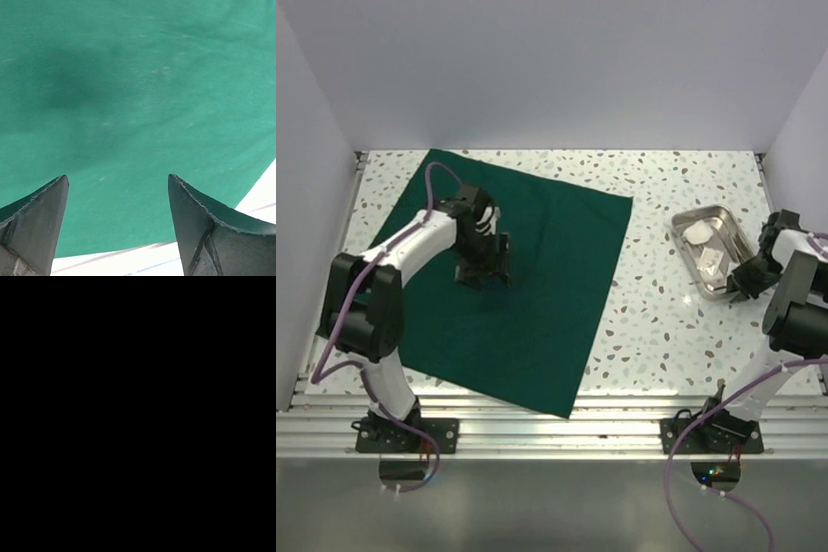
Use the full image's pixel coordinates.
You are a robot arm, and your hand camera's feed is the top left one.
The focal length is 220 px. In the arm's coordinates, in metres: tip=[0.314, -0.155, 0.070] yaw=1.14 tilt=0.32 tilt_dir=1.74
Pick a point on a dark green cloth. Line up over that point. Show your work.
Dark green cloth: at (116, 86)
Spot straight below the gripper: (103, 129)
Error right in the picture: about 0.012 m
Error up in the picture: about 0.038 m
Picture right, in the arm's axes = (cos(yaw), sin(yaw)) = (cos(1.14), sin(1.14)) = (0.418, 0.909)
Picture up, in the arm's axes = (-sin(yaw), cos(yaw)) = (-0.909, 0.418)
Move = error right * picture right + error up * picture up = 0.012 * (0.418, 0.909) + 0.038 * (-0.909, 0.418) = (-0.030, 0.027) m
Target = tip + move = (0.314, -0.155) + (-0.030, 0.027) = (0.284, -0.128) m
Distance to move = sqrt((-0.030)^2 + 0.027^2) = 0.040 m
Lined up before moving (within 0.02 m)? 0.040 >= 0.02, so no
